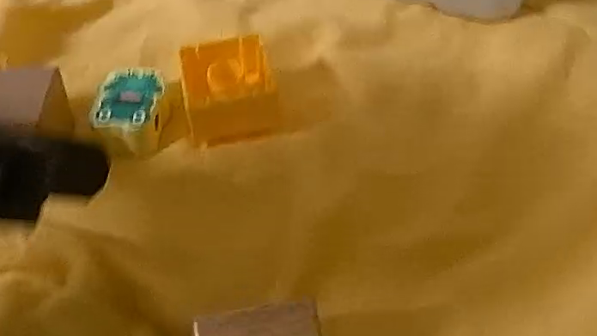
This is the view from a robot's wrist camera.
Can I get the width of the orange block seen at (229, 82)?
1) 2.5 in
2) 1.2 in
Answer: 2) 1.2 in
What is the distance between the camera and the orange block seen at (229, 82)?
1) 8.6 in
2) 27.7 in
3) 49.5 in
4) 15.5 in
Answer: 1) 8.6 in
